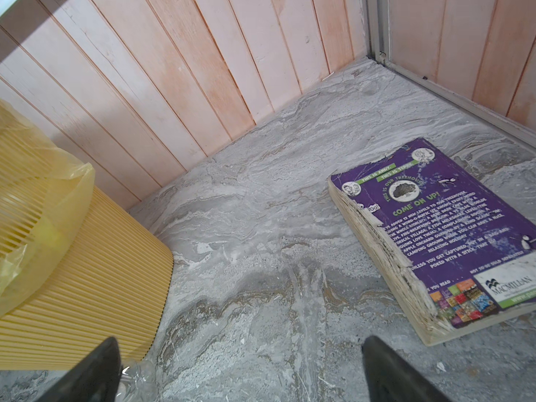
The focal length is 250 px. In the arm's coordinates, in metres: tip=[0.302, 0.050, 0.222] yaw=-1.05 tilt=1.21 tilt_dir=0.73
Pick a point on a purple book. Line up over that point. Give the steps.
Purple book: at (457, 238)
Spot straight below the gripper: (344, 393)
Gap right in the image ≈ 0.139 m
Gap up in the image ≈ 0.106 m
Image right, in the arm's axes = (cos(yaw), sin(yaw)) = (cos(-1.05), sin(-1.05)) = (0.498, -0.867)
Image up, in the arm's axes = (-sin(yaw), cos(yaw)) = (0.867, 0.498)
Move = gap right * image right + gap up * image up = 0.139 * (0.498, -0.867) + 0.106 * (0.867, 0.498) = (0.161, -0.068) m
Target = tip + move = (0.302, 0.050) + (0.161, -0.068) = (0.463, -0.018) m
Length of the move = sqrt(0.161^2 + (-0.068)^2) = 0.175 m
Lined up to begin with (within 0.02 m)? 0.175 >= 0.02, so no
